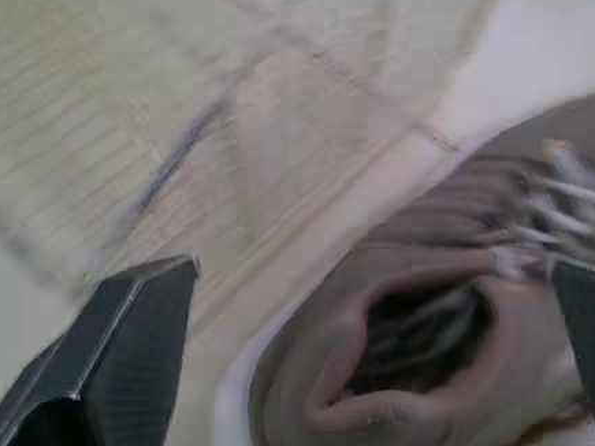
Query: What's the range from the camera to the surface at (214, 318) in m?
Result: 0.24 meters
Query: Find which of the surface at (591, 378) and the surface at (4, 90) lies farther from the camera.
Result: the surface at (4, 90)
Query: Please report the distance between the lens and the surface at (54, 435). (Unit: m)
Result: 0.06 meters
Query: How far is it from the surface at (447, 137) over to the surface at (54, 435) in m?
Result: 0.27 meters
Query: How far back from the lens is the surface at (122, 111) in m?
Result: 0.30 meters
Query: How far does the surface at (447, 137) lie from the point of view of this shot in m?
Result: 0.29 meters
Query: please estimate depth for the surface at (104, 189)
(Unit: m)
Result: 0.28 meters
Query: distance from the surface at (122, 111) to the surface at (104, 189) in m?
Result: 0.05 meters
